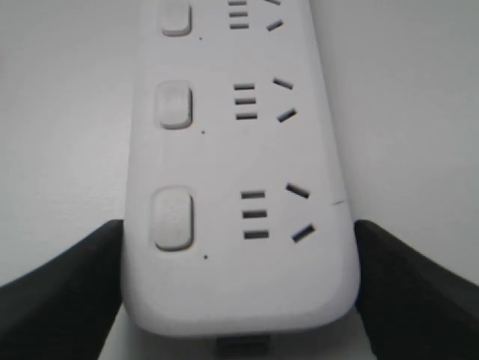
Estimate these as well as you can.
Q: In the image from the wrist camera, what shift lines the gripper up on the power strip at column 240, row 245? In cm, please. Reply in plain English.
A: Lining up the fingers on the power strip means moving them 0.1 cm left and 1.3 cm up.
